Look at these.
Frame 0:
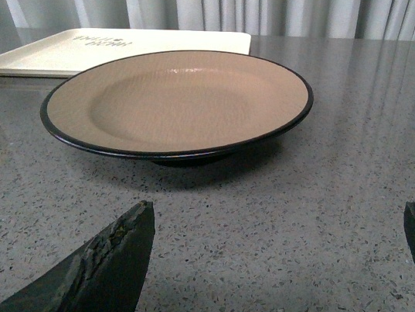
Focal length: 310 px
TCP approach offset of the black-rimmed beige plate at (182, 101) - 8 in.
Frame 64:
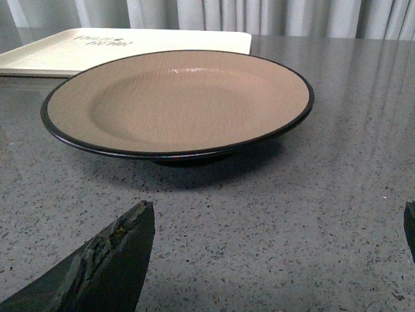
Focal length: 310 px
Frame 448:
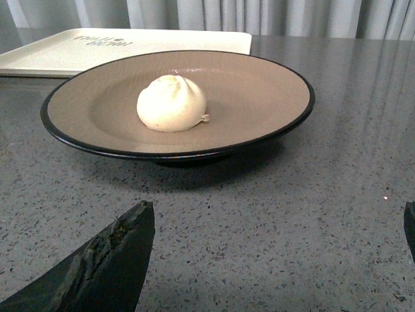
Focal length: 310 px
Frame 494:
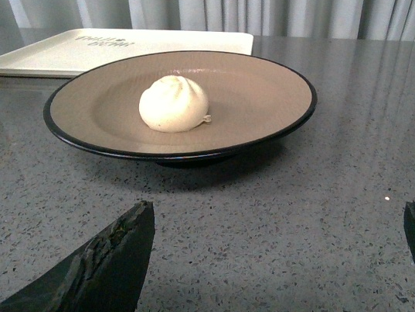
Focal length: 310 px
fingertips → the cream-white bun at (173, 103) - 6 in.
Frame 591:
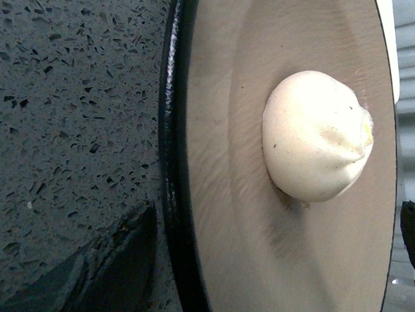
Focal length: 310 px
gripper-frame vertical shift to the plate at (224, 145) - 1 in up.
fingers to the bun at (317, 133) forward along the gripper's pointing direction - 1 in.
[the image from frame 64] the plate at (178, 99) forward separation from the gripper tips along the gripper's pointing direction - 8 in.
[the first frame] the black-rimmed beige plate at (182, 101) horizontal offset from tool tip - 3 in left.
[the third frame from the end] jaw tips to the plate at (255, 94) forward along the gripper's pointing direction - 8 in.
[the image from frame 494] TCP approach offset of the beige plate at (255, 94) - 8 in.
